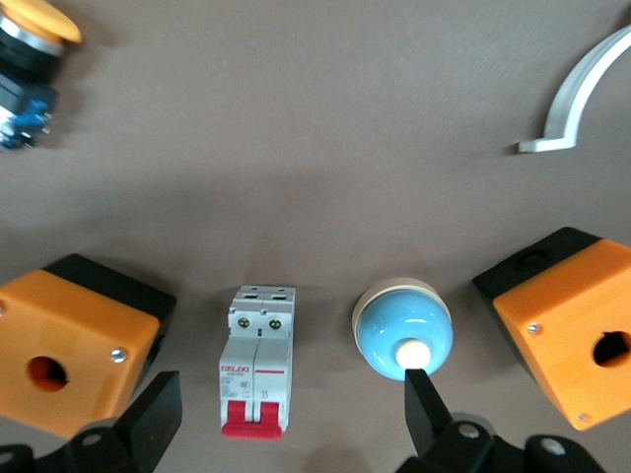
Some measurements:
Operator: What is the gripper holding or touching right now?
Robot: Nothing
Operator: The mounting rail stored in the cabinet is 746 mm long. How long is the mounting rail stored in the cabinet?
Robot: 746 mm
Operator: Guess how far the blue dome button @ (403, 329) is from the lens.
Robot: 0.221 m.
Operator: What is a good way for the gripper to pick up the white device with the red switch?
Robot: Grip it gently by its sides
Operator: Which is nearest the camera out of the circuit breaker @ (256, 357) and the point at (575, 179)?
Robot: The circuit breaker @ (256, 357).
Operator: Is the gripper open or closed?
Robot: The gripper is open, with its two black fingers spread apart.
